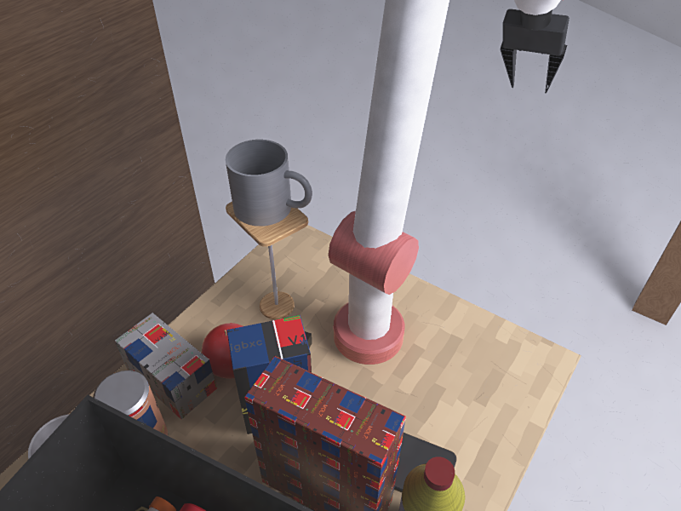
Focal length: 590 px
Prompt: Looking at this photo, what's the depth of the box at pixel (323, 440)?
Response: 587 millimetres.

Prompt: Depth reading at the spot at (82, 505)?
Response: 705 millimetres.

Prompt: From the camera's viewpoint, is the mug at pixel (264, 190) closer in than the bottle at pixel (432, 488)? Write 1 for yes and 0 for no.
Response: 0

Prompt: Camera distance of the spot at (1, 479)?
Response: 760 millimetres.

